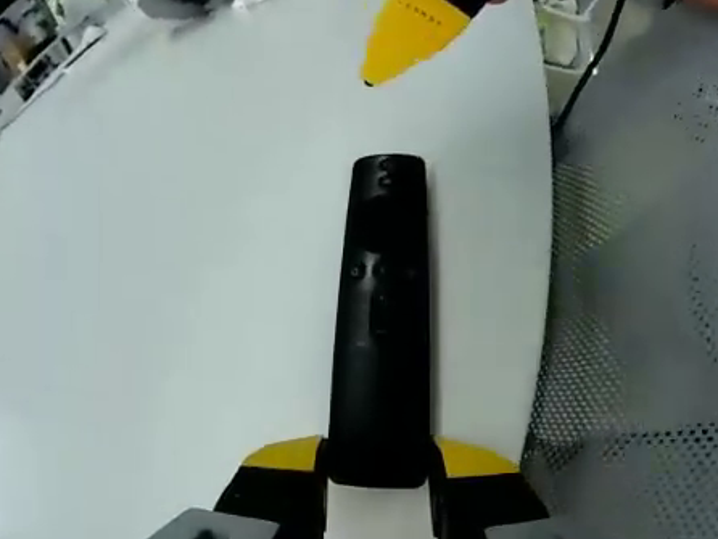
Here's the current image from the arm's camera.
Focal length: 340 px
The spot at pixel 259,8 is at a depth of 33.0 centimeters.
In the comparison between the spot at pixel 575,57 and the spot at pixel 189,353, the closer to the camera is the spot at pixel 189,353.
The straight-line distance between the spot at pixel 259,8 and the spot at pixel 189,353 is 41.9 centimeters.
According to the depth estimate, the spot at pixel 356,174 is 14.7 centimeters from the camera.
